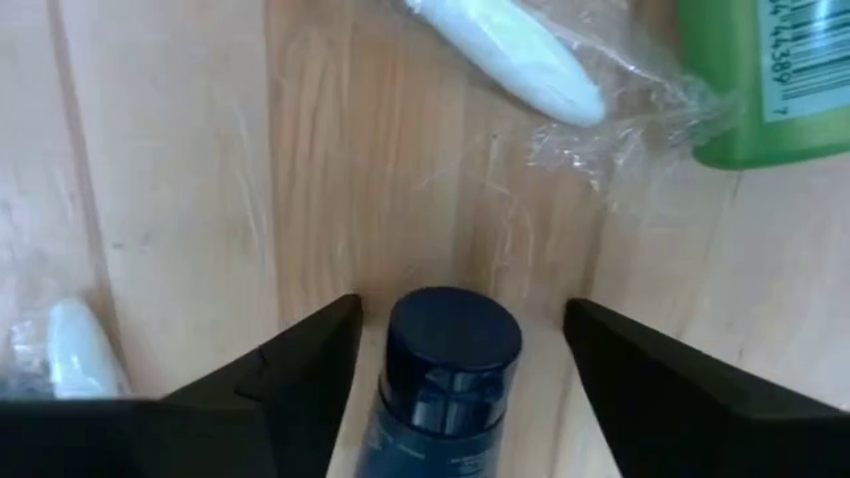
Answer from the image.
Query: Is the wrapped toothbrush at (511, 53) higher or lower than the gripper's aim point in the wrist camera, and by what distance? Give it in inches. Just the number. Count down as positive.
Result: -2.4
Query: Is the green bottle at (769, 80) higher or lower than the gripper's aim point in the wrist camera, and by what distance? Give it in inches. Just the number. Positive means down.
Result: -2.2
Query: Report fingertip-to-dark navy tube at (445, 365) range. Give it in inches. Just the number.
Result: 1.3
